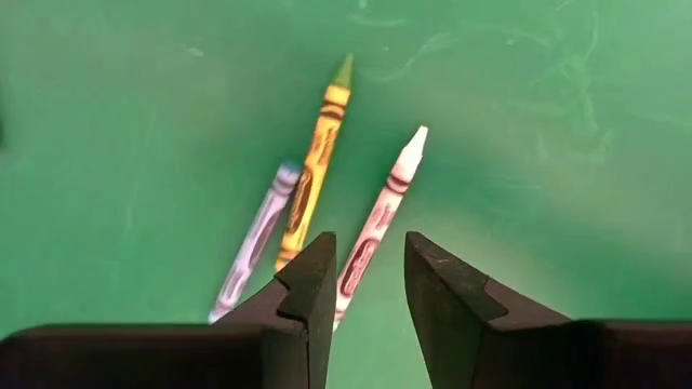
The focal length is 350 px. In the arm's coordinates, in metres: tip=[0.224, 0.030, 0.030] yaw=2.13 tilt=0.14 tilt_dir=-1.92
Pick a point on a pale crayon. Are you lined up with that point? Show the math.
Pale crayon: pixel (381, 231)
Spot straight below the gripper: (377, 218)
Error right in the image ≈ 0.001 m
Error up in the image ≈ -0.006 m
Image right, in the arm's axes = (cos(yaw), sin(yaw)) = (cos(2.13), sin(2.13)) = (-0.531, 0.848)
Image up, in the arm's axes = (-sin(yaw), cos(yaw)) = (-0.848, -0.531)
Move = error right × image right + error up × image up = 0.001 × (-0.531, 0.848) + (-0.006) × (-0.848, -0.531) = (0.005, 0.004) m
Target = tip + move = (0.224, 0.030) + (0.005, 0.004) = (0.229, 0.034) m
Length of the move = √(0.005² + 0.004²) = 0.006 m
Lined up (within 0.02 m)? 0.006 < 0.02, so yes
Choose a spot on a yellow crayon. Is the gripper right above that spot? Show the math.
Yellow crayon: pixel (316, 162)
Spot straight below the gripper: (377, 218)
Error right in the image ≈ -0.024 m
Error up in the image ≈ 0.022 m
Image right, in the arm's axes = (cos(yaw), sin(yaw)) = (cos(2.13), sin(2.13)) = (-0.531, 0.848)
Image up, in the arm's axes = (-sin(yaw), cos(yaw)) = (-0.848, -0.531)
Move = error right × image right + error up × image up = -0.024 × (-0.531, 0.848) + 0.022 × (-0.848, -0.531) = (-0.006, -0.032) m
Target = tip + move = (0.224, 0.030) + (-0.006, -0.032) = (0.218, -0.002) m
Length of the move = √((-0.006)² + (-0.032)²) = 0.033 m
Lined up (within 0.02 m)? 0.033 ≥ 0.02, so no
